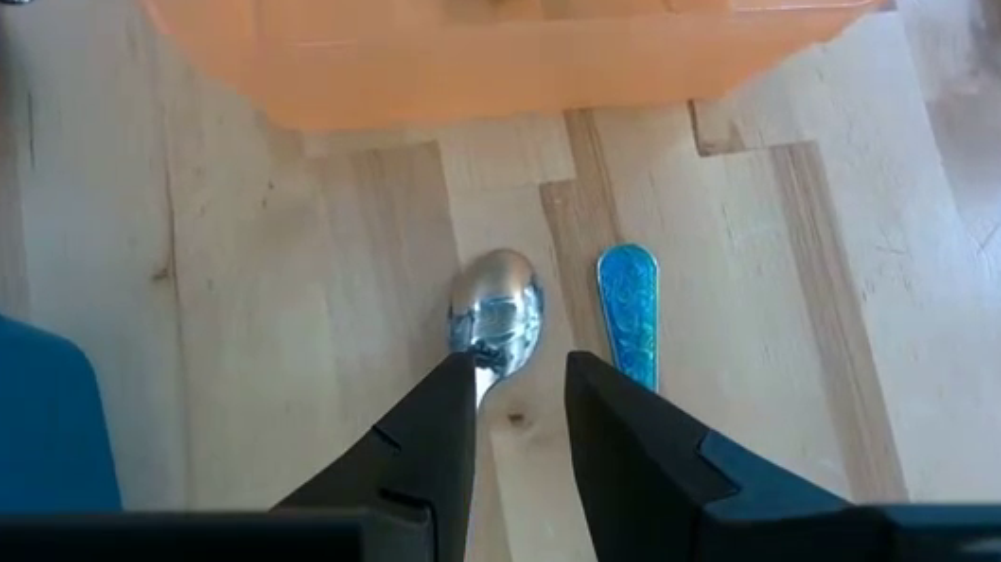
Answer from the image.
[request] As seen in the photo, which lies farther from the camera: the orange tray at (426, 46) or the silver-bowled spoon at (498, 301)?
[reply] silver-bowled spoon
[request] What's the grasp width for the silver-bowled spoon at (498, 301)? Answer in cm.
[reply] 3.3
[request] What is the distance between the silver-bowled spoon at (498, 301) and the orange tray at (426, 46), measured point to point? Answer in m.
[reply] 0.083
